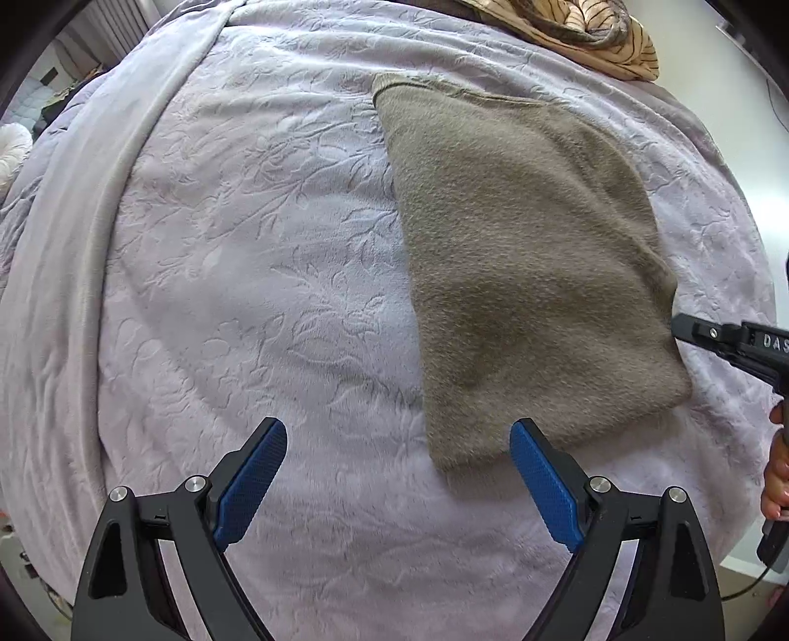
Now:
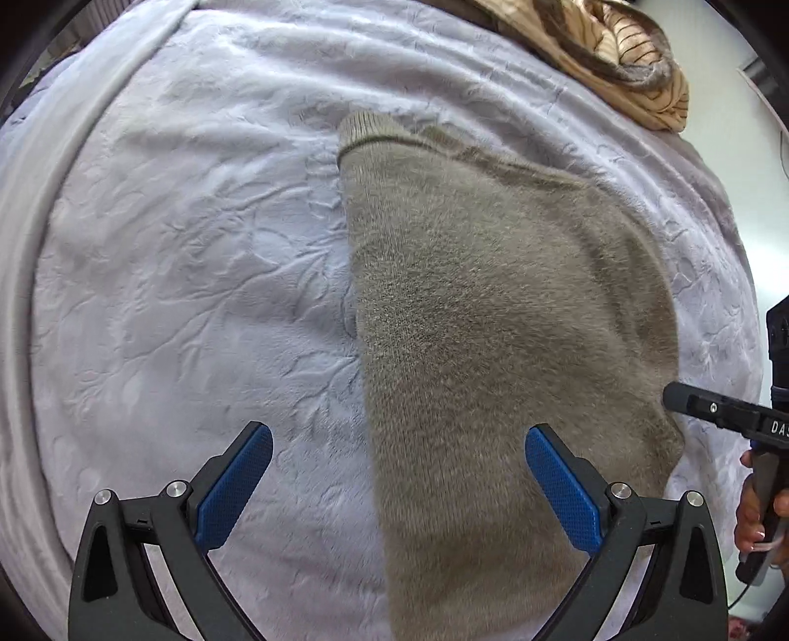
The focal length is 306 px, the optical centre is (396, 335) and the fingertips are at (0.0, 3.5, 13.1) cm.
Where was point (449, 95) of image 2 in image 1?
[444, 65]
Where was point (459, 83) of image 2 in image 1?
[450, 56]
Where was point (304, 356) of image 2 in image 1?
[356, 210]
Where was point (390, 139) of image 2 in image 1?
[405, 84]
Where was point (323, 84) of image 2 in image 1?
[355, 66]
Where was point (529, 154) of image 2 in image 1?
[504, 93]
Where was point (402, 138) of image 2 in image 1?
[413, 84]
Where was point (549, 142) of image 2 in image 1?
[519, 86]
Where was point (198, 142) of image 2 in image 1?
[268, 105]
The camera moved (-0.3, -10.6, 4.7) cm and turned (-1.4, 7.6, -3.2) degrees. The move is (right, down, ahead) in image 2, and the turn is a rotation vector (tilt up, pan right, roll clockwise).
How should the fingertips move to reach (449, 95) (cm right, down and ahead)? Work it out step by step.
In image 1: (444, 65)
Lens distortion: too large to triangulate
Estimated depth ≈ 17.2 cm
Right of the camera ≈ 3.9 cm
Down from the camera ≈ -17.8 cm
From the fingertips = (right, down, depth) - fingertips = (3.9, -17.8, 17.2) - (0.0, 3.5, 13.1) = (3.9, -21.3, 4.1) cm
Between the fingers? no
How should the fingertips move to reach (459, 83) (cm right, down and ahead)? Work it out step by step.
In image 1: (450, 56)
Lens distortion: too large to triangulate
Estimated depth ≈ 16.7 cm
Right of the camera ≈ 4.7 cm
Down from the camera ≈ -19.0 cm
From the fingertips = (right, down, depth) - fingertips = (4.7, -19.0, 16.7) - (0.0, 3.5, 13.1) = (4.7, -22.5, 3.6) cm
Between the fingers? no
